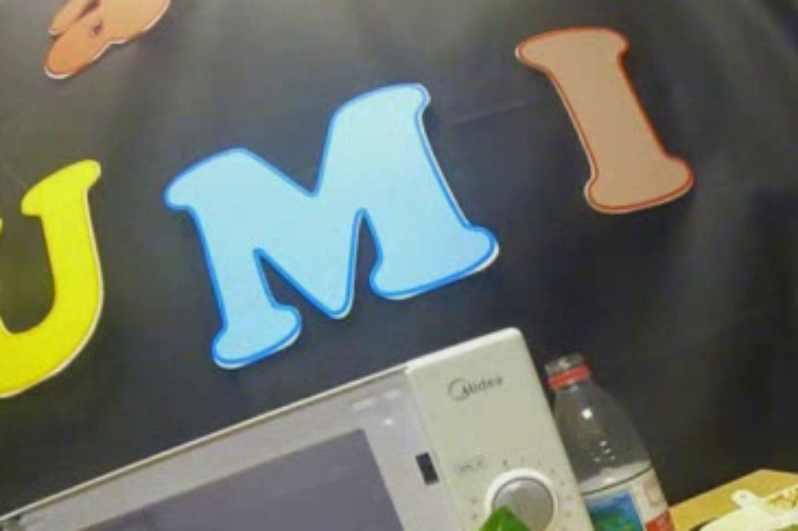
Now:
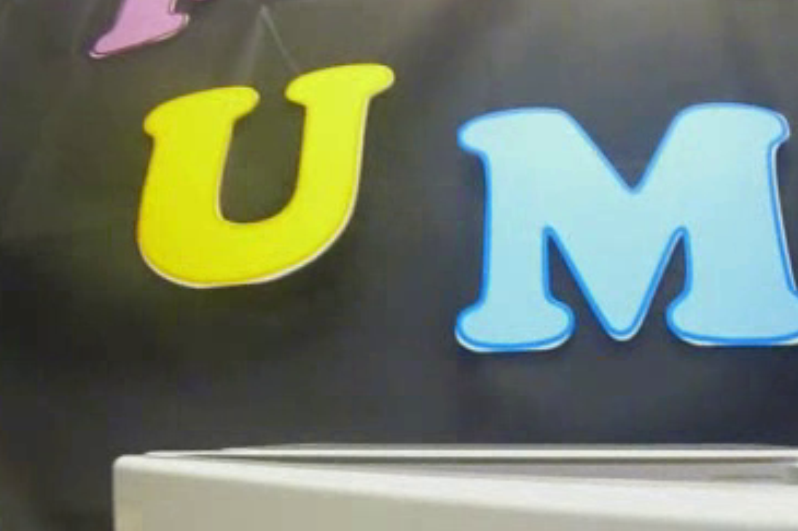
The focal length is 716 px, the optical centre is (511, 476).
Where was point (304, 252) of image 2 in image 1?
[80, 336]
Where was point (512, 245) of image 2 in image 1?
[234, 273]
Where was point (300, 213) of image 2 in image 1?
[66, 306]
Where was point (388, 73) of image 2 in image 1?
[95, 164]
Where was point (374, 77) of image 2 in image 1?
[85, 172]
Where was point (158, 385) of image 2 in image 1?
[9, 487]
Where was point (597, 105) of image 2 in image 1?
[269, 132]
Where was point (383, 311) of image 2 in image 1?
[155, 363]
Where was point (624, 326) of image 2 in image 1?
[340, 305]
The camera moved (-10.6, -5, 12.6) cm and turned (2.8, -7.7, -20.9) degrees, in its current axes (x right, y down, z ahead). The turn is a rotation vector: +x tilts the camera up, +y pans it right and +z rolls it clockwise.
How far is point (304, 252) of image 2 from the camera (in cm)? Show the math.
Match in image 1: (80, 336)
Lens distortion: too large to triangulate
Depth by eye ≈ 67.3 cm
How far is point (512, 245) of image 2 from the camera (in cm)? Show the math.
Match in image 1: (234, 273)
Lens distortion: too large to triangulate
Depth by eye ≈ 65.5 cm
